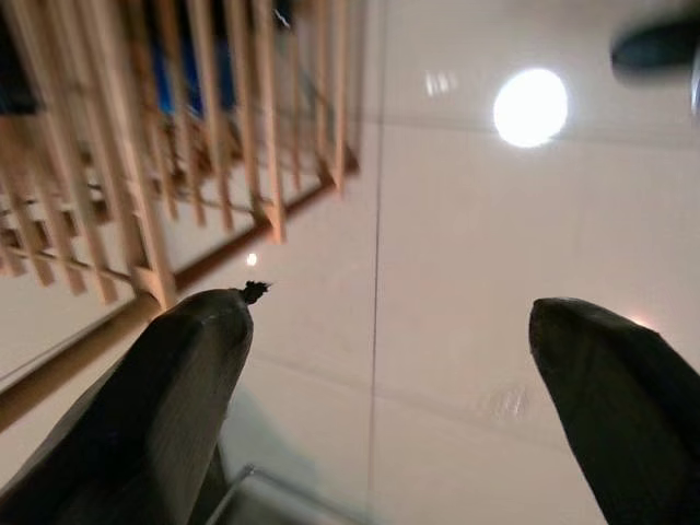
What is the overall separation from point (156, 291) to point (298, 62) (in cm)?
45.8

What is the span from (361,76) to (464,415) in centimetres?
66.0

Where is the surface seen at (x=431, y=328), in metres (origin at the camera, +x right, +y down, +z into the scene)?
(0.146, 0.125, 0.836)

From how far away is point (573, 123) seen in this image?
607 millimetres

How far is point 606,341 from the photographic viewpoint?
0.075m

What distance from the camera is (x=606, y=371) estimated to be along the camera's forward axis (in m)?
0.074

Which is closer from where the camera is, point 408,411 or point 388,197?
point 388,197

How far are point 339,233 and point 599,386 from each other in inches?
30.00

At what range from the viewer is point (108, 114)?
0.303 m

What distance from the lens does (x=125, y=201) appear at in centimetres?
33.5

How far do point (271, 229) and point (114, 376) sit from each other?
45.1 cm

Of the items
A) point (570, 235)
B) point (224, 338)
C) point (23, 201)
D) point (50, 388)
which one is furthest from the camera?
point (570, 235)

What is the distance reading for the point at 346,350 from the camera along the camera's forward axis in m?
0.944

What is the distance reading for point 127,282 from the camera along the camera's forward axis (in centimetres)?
36.4

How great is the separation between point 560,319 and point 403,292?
0.744 m

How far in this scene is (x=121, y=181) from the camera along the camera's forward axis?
0.330 m

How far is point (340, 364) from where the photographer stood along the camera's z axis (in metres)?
0.970

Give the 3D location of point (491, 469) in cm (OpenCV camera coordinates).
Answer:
(28.5, 42.8, 91.0)

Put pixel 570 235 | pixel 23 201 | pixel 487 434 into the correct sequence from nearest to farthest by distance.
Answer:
pixel 23 201 → pixel 570 235 → pixel 487 434

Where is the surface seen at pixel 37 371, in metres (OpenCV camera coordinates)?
(-0.198, 0.068, 0.274)

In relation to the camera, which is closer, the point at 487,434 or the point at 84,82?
the point at 84,82

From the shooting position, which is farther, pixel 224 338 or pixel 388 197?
pixel 388 197

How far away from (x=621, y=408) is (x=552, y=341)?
24 mm
